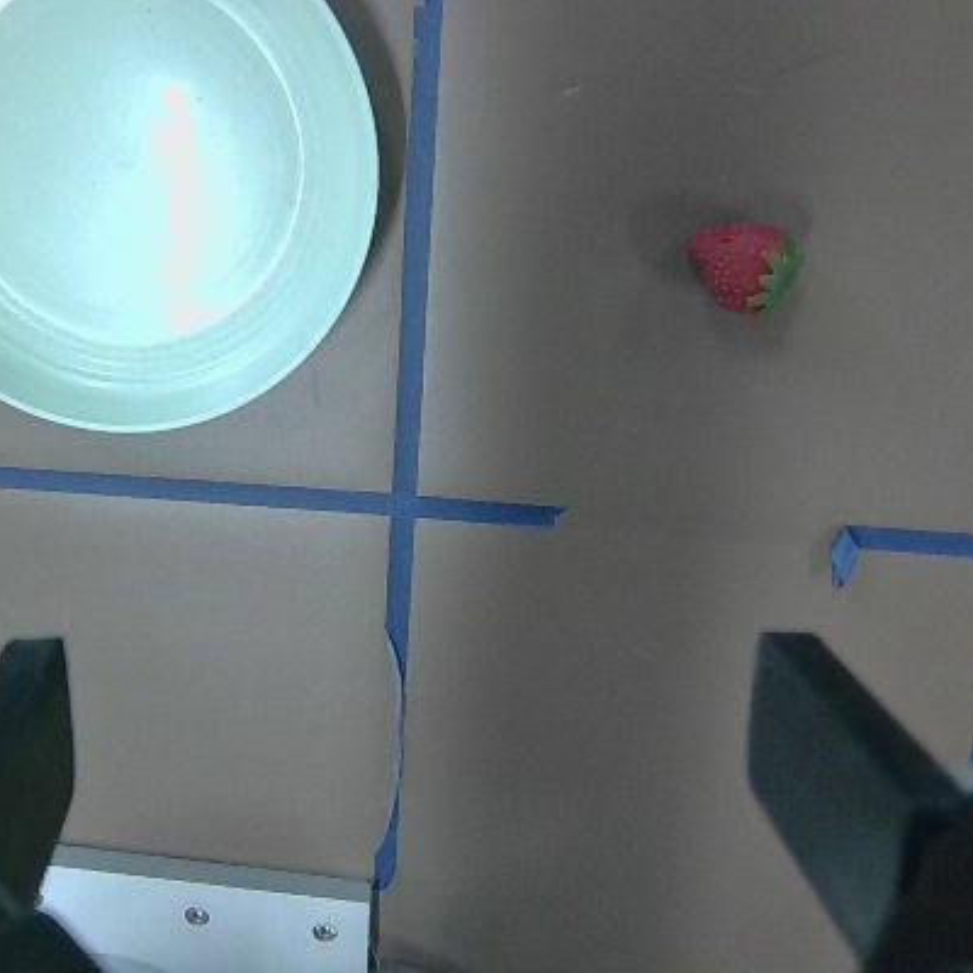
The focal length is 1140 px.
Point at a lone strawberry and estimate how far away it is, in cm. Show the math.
Position in the image: (740, 261)
Opposite edges: (696, 267), (794, 267)
Apparent span = 794 - 696 = 98 px
True span ≈ 3.1 cm
Distance from the camera = focal length × true span / apparent span = 1140 × 3.1 / 98 = 36.1 cm
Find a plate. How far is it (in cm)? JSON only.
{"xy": [110, 144], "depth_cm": 41.4}
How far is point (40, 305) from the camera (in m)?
0.438
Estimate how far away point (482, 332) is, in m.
0.426
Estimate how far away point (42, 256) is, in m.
0.432
